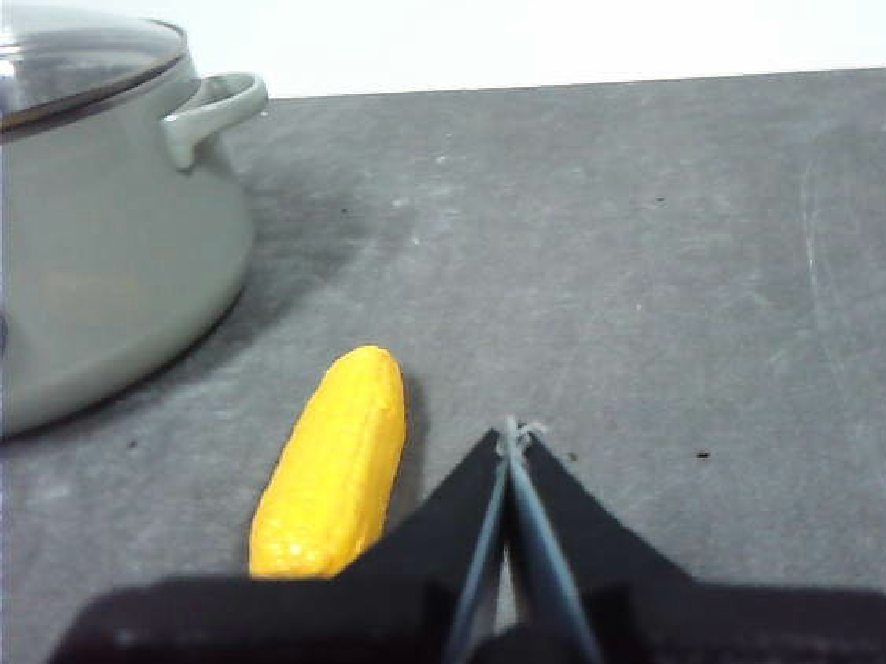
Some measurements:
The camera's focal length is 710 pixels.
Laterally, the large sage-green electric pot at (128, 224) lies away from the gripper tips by sixteen centimetres to the left.
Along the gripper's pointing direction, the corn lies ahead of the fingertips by eight centimetres.
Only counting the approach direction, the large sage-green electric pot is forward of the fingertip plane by eighteen centimetres.
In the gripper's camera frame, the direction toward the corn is down.
